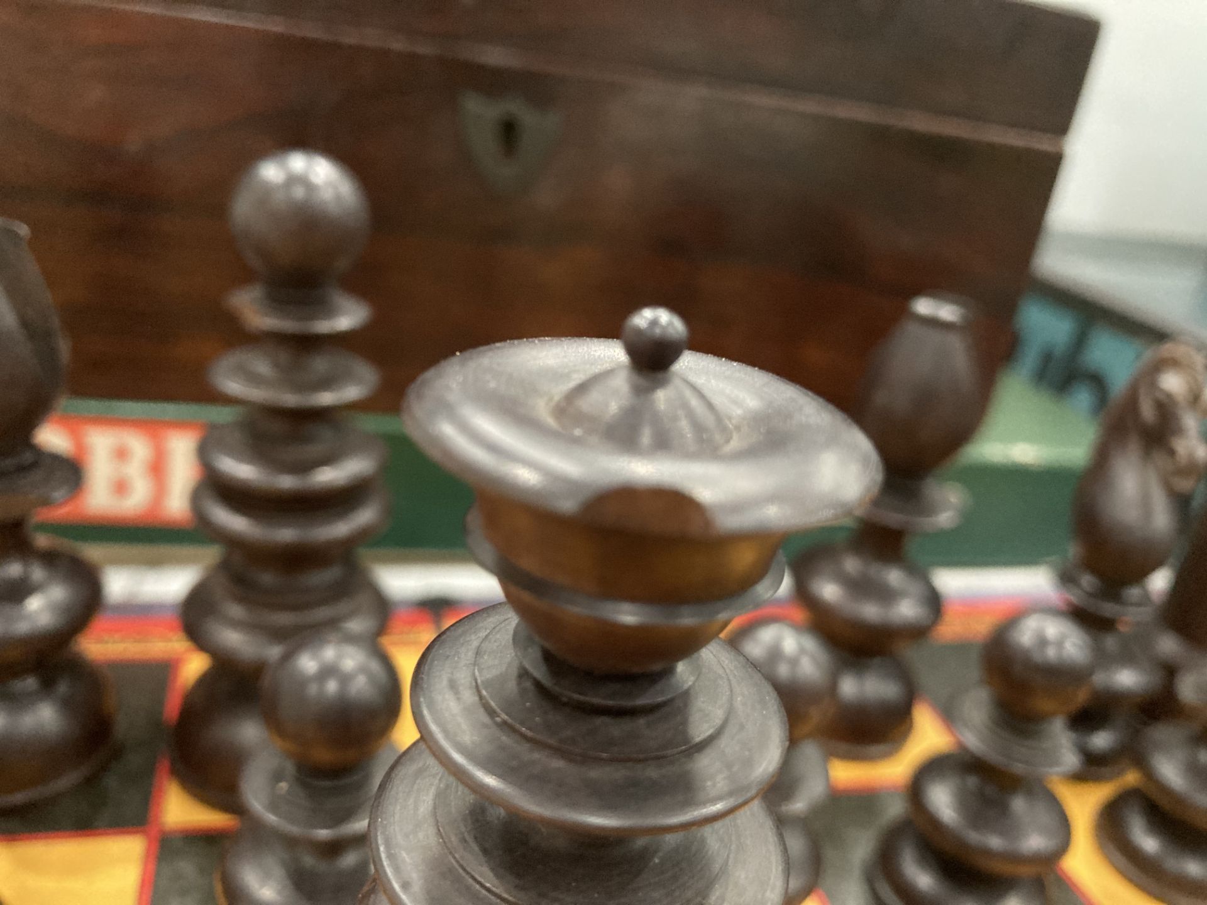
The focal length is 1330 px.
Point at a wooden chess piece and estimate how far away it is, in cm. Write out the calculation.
Location: (283, 465)
Endpoints: (234, 807), (321, 156)
Apparent size = √((321 − 234)² + (807 − 156)²) = 657 px
True size ≈ 9.3 cm
Depth = focal length × true size ÷ apparent size = 1330 × 9.3 ÷ 657 = 18.8 cm
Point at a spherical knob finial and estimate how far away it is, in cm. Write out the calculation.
Location: (300, 219)
Endpoints: (245, 173), (351, 262)
Apparent size = √((351 − 245)² + (262 − 173)²) = 138 px
True size ≈ 1.8 cm
Depth = focal length × true size ÷ apparent size = 1330 × 1.8 ÷ 138 = 17.3 cm
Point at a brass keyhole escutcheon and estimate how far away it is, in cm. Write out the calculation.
Location: (507, 139)
Endpoints: (464, 92), (540, 174)
Apparent size = √((540 − 464)² + (174 − 92)²) = 112 px
True size ≈ 1.9 cm
Depth = focal length × true size ÷ apparent size = 1330 × 1.9 ÷ 112 = 22.6 cm
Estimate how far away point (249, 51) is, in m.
0.208
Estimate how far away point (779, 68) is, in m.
0.233
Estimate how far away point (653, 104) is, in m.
0.228
